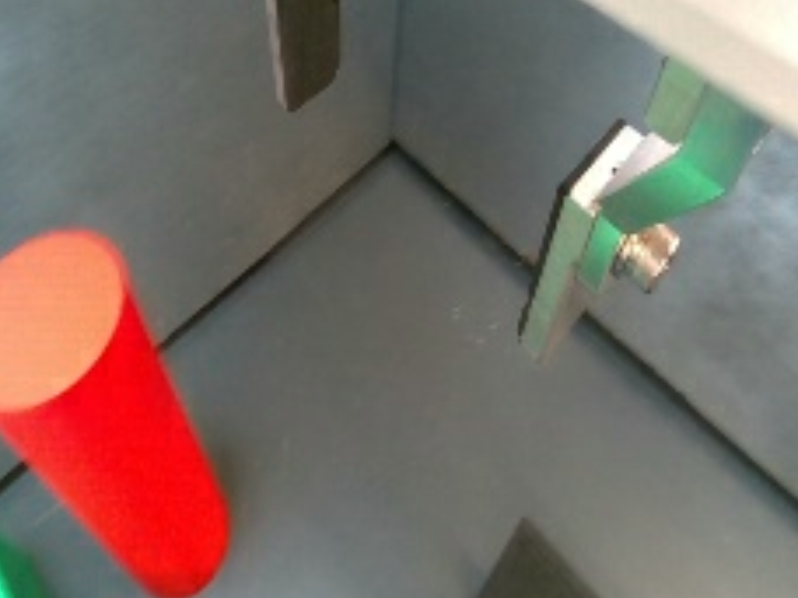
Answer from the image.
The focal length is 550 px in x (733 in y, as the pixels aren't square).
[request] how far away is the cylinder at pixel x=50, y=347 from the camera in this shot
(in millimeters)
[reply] 160
